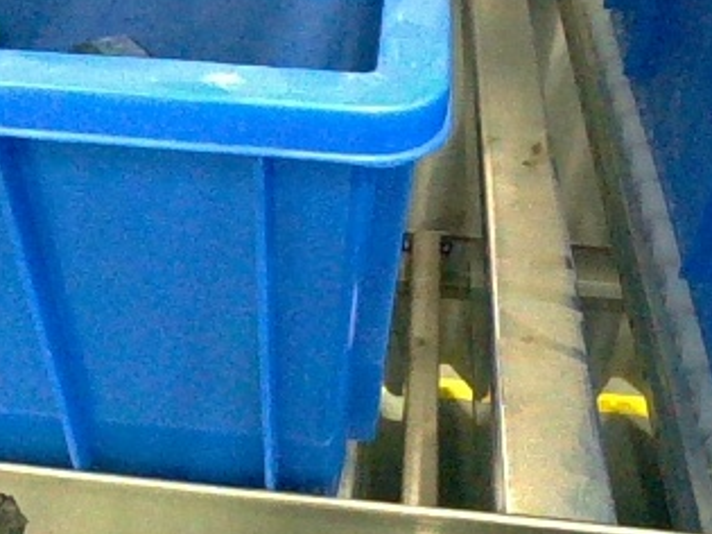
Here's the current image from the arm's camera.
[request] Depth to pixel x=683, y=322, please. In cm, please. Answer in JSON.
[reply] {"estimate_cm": 39.3}
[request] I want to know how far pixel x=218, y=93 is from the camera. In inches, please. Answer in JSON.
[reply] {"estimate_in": 7.8}
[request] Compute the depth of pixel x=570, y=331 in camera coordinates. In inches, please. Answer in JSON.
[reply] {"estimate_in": 14.2}
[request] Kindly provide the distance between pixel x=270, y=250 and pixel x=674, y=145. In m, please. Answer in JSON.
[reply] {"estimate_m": 0.288}
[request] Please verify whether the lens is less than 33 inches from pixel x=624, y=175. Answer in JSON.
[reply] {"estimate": true}
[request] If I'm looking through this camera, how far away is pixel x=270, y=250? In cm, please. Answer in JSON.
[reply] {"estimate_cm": 23.6}
